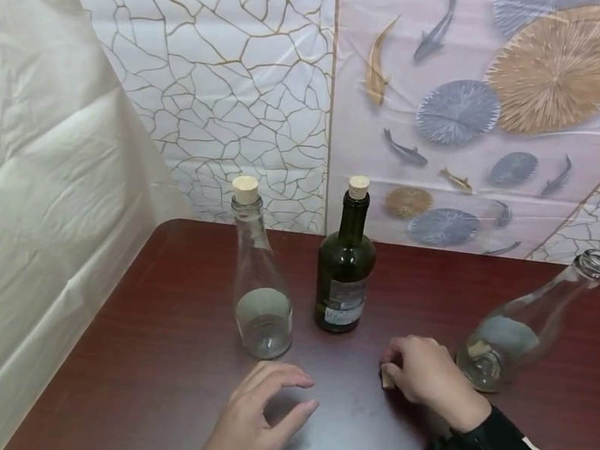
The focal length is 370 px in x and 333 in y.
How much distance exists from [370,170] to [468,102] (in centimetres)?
17.3

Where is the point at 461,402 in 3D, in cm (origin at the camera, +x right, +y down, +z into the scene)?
(17.7, 21.6, 38.4)

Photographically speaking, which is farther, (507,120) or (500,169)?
(500,169)

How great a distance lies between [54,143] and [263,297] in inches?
12.73

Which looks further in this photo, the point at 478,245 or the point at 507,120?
the point at 478,245

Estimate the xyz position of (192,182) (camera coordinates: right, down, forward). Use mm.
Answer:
(-186, -82, 665)

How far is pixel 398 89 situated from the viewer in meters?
0.449

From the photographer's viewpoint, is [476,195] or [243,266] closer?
[243,266]

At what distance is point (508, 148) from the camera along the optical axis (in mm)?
477

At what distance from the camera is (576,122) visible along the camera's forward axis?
426 mm

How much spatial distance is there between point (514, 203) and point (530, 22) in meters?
0.294

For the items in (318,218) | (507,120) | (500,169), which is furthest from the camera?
(318,218)

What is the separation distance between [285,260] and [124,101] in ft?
1.354

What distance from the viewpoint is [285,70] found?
466mm

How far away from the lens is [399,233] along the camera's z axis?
2.230ft

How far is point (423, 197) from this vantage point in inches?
23.14

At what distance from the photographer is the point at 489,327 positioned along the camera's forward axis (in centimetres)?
43.1

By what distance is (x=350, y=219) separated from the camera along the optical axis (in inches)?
16.26

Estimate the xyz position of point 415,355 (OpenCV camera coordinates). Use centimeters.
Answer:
(14.0, 17.6, 43.2)

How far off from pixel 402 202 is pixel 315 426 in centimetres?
39.0

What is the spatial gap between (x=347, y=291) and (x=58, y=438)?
0.419 meters

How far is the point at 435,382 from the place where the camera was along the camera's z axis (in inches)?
15.92

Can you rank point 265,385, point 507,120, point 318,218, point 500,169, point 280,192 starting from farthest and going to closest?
point 318,218 > point 280,192 > point 500,169 > point 507,120 > point 265,385
